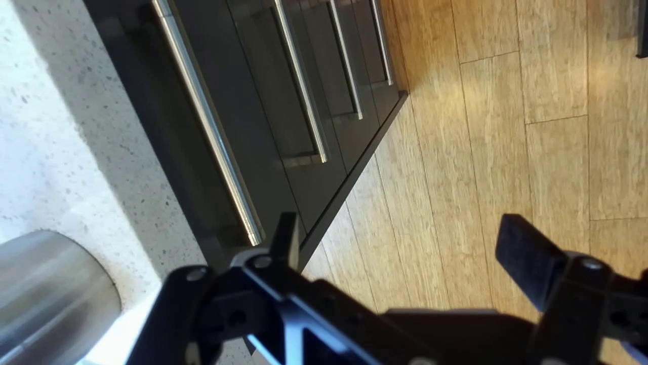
**Question:** Which is at less depth: pixel (552,315) or pixel (461,188)?
**Answer:** Closer: pixel (552,315)

**Question:** Estimate how far pixel (552,315) lies from pixel (461,188) in the physical scene. Roughly is fine.
**Answer:** Best guess: 41 inches.

**Question:** Which lies at a shorter distance from the camera: pixel (252,335) or pixel (104,306)?
**Answer:** That would be pixel (252,335).

**Question:** which one is more distant pixel (177,193) or pixel (462,269)
**Answer:** That's pixel (462,269).

**Question:** Camera distance of pixel (111,337)? Roughly is fine.
**Answer:** 10 inches or so.

